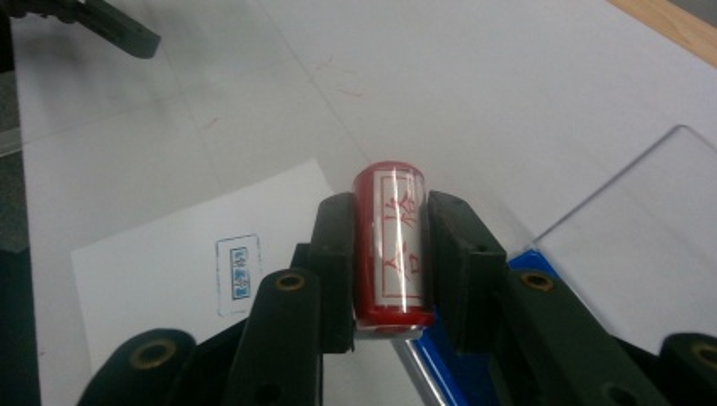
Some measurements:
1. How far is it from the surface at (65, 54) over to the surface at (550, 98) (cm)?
38.1 centimetres.
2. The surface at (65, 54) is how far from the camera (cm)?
29.0 centimetres.
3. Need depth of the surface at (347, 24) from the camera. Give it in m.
0.321 metres.
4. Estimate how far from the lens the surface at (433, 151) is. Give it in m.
0.247 metres.
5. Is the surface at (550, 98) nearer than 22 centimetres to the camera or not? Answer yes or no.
No.
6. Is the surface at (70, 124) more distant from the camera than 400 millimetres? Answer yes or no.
No.
